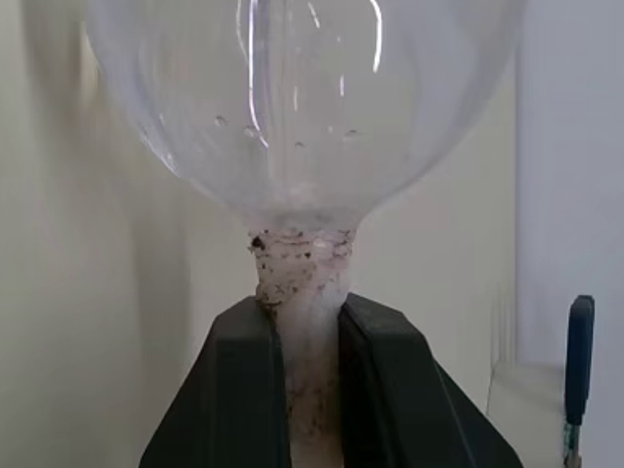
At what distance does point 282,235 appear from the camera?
86mm

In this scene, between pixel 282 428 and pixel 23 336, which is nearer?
pixel 282 428

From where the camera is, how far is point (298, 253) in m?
0.086

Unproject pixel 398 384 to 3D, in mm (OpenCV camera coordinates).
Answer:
(9, 17, 72)

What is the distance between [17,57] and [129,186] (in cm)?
3.2

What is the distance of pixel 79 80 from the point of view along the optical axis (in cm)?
10.9

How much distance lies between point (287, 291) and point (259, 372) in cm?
1.7

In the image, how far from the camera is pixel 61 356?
10.2 centimetres

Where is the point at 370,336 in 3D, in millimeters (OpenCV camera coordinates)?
(7, 13, 80)

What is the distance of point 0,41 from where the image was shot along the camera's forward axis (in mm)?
94

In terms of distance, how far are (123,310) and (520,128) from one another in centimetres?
51.4

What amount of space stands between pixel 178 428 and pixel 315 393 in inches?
1.00

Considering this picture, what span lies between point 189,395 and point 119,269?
0.052 m

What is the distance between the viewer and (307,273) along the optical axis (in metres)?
0.086

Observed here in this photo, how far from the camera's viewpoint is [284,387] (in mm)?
71

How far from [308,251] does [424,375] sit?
2.2cm

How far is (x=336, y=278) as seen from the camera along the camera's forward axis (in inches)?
3.44

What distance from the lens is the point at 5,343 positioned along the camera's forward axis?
93 mm

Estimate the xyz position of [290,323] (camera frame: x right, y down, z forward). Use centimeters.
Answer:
(-0.3, 1.2, 8.6)
